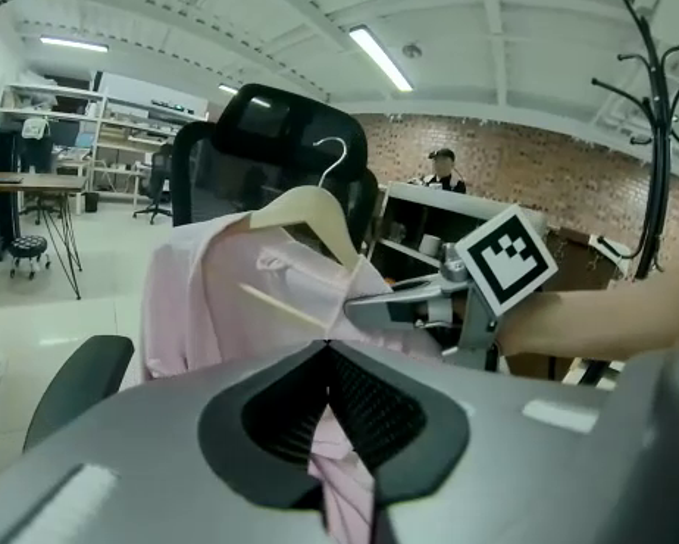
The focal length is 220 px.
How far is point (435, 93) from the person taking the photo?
244.4cm

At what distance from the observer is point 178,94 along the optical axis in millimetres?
2897

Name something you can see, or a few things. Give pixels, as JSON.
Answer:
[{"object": "black coat rack", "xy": [660, 144]}]

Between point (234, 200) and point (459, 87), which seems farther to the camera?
point (459, 87)

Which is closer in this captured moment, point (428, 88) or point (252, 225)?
point (252, 225)

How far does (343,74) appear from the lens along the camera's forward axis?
2671mm

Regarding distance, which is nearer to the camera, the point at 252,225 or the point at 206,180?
the point at 252,225

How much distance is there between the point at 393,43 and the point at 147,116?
4.327 m

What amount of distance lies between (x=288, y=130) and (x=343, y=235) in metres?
0.343

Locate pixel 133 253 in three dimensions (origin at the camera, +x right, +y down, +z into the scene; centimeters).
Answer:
(-196.4, -10.6, 164.9)

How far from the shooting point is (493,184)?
2333mm

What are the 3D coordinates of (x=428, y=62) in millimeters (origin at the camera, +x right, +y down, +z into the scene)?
(1138, -2508, 1903)

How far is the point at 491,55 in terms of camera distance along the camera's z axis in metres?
1.415

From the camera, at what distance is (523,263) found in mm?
142

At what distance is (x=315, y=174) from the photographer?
0.502 meters

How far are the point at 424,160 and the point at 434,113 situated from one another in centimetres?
72.1

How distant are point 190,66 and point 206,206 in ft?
16.259

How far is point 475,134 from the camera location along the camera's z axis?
2.312 m
